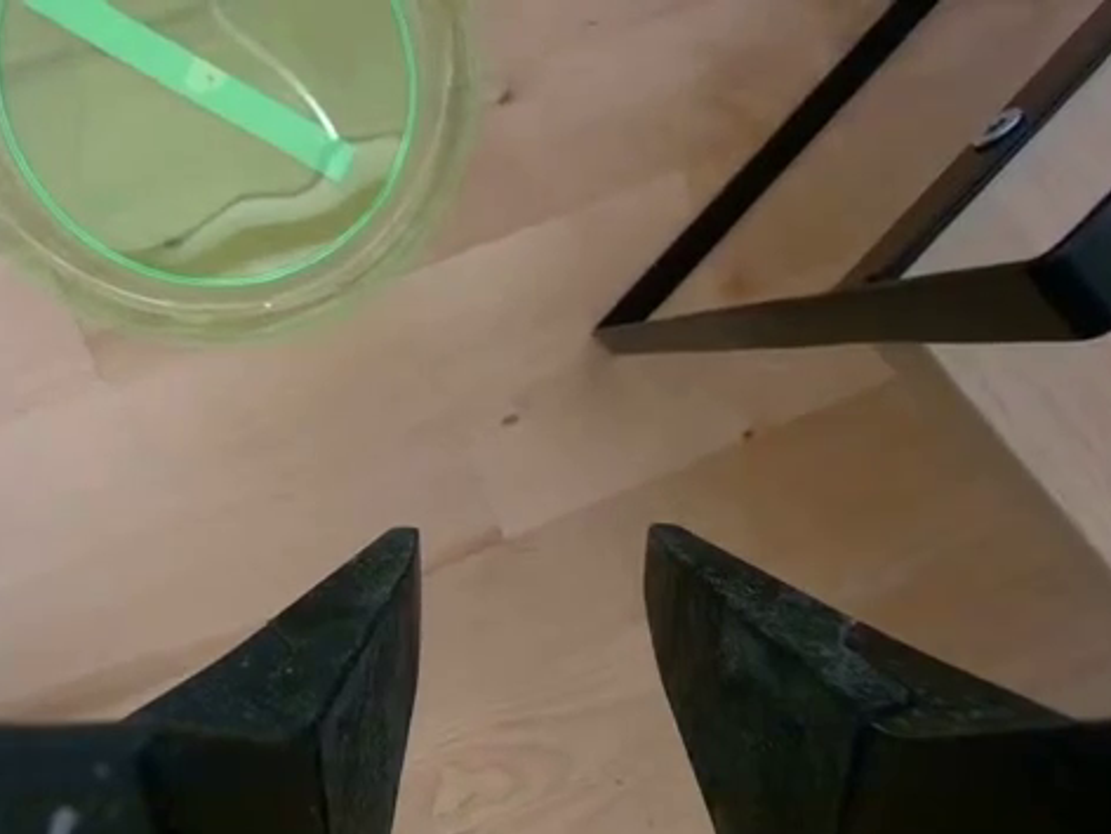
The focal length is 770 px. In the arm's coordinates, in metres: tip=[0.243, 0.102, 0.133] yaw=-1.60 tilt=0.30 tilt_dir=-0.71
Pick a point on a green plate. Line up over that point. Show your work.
Green plate: pixel (196, 142)
Going straight down, the gripper lands at: (421, 440)
Offset right in the image ≈ -0.067 m
Offset up in the image ≈ 0.092 m
Image right, in the arm's axes = (cos(yaw), sin(yaw)) = (cos(-1.60), sin(-1.60)) = (-0.029, -1.000)
Image up, in the arm's axes = (-sin(yaw), cos(yaw)) = (1.000, -0.029)
Move = offset right × image right + offset up × image up = -0.067 × (-0.029, -1.000) + 0.092 × (1.000, -0.029) = (0.094, 0.064) m
Goal = tip + move = (0.243, 0.102) + (0.094, 0.064) = (0.337, 0.166) m
Length of the move = √(0.094² + 0.064²) = 0.114 m
Lined up to begin with (within 0.02 m)? 0.114 ≥ 0.02, so no
